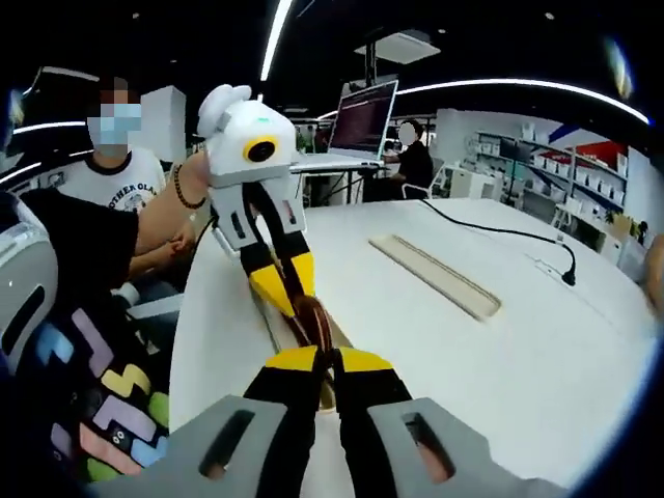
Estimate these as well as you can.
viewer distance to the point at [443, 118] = 441.5 centimeters
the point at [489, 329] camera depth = 17.7 centimeters
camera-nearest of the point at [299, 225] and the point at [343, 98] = the point at [299, 225]
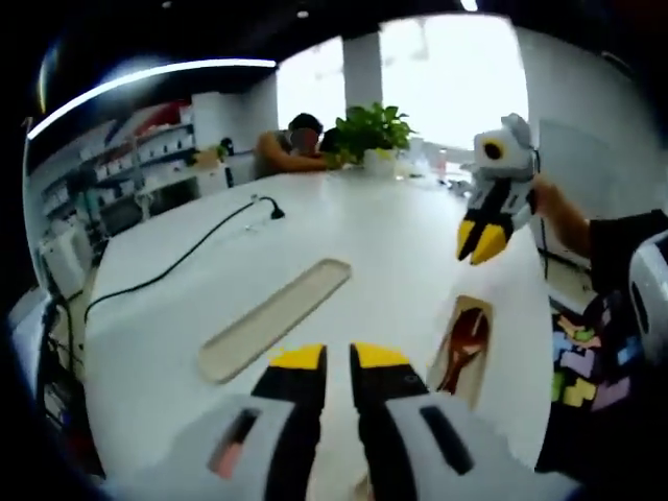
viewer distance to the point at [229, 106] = 381.9 centimeters
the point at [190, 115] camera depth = 320.4 centimeters
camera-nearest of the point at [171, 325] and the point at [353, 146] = the point at [171, 325]
